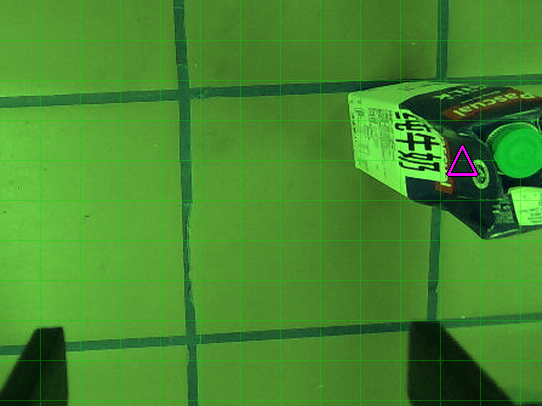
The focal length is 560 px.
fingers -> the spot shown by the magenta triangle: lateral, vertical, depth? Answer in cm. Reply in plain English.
The displacement from the fingertips to the spot shown by the magenta triangle in the end-effector frame is 16.0 cm right, 2.3 cm up and 20.0 cm forward.
